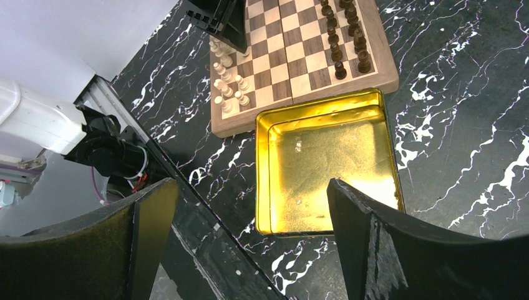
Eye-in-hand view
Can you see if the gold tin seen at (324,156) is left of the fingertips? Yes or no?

No.

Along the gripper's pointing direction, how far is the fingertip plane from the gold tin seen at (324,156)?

Approximately 16 cm.

